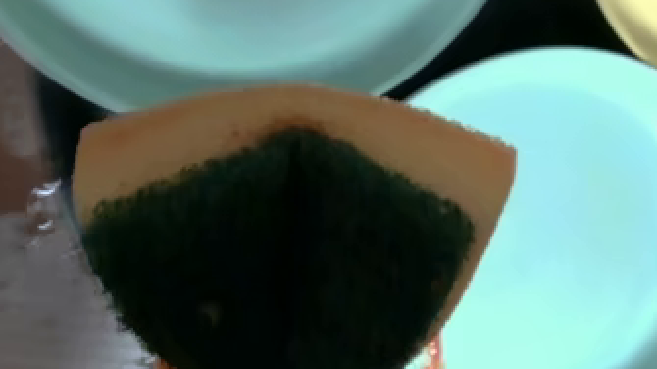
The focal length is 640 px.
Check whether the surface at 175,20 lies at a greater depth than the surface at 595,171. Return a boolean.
False

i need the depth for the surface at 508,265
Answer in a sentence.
The estimated depth of the surface at 508,265 from the camera is 10.8 inches.

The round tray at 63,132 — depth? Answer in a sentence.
Measured from the camera, the round tray at 63,132 is 8.8 inches away.

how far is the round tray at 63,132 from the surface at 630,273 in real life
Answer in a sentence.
The straight-line distance between the surface at 630,273 and the round tray at 63,132 is 9.5 inches.

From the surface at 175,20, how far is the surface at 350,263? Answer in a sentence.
distance from the surface at 175,20 to the surface at 350,263 is roughly 5.9 inches

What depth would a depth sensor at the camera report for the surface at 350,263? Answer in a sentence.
The camera sees the surface at 350,263 at a depth of 2.8 inches.

